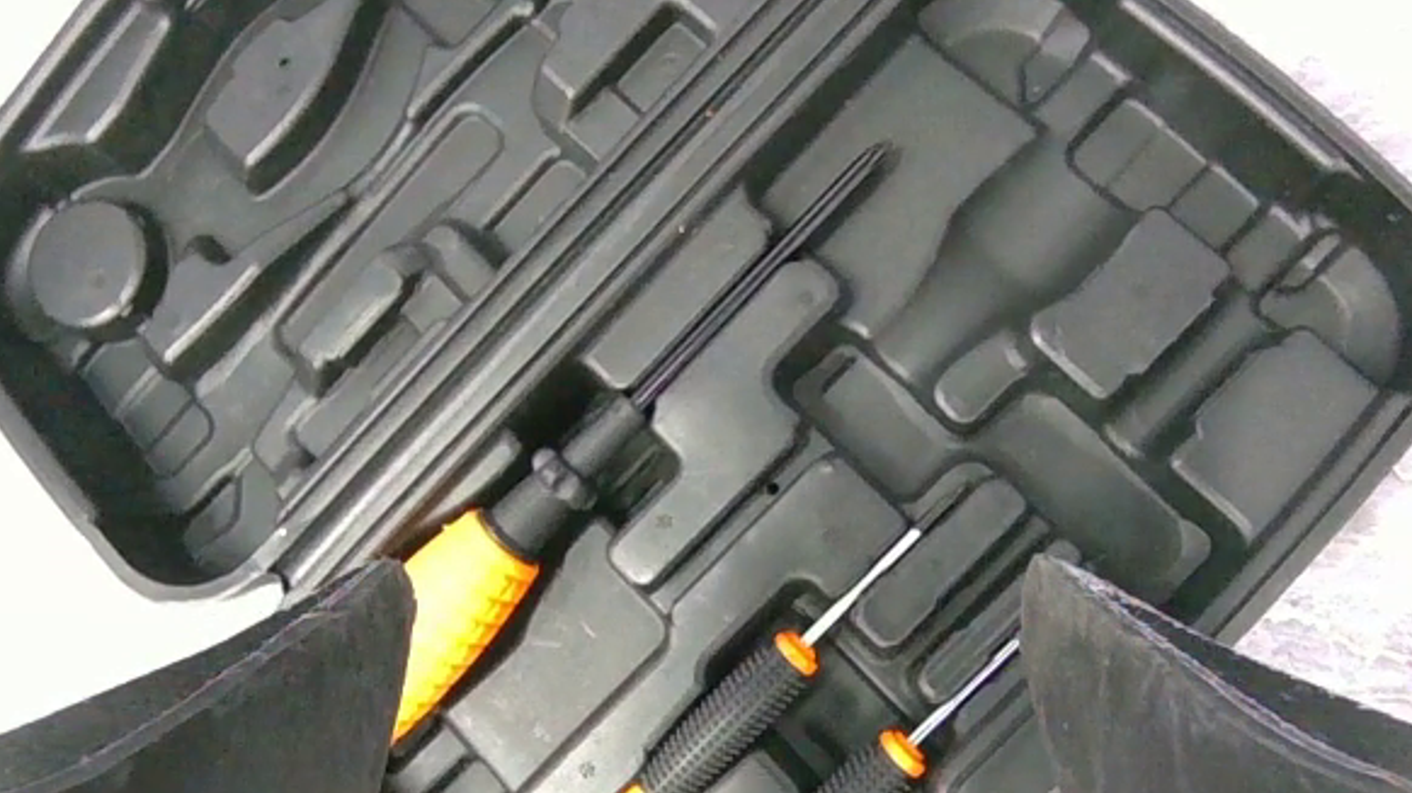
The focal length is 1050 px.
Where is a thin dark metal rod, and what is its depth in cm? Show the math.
Location: (867, 166)
Opposite edges: (634, 400), (889, 143)
Size in the image = √((889 - 634)² + (400 - 143)²) = 362 px
Physical size ≈ 8.0 cm
Depth = focal length × physical size / size in the image = 1050 × 8.0 / 362 = 23.2 cm
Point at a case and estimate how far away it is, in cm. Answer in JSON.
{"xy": [403, 144], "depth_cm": 27.0}
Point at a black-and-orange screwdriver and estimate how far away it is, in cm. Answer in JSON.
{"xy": [746, 702], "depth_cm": 21.8}
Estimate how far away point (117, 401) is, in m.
0.283
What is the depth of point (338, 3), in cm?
26.6
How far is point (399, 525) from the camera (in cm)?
23.7
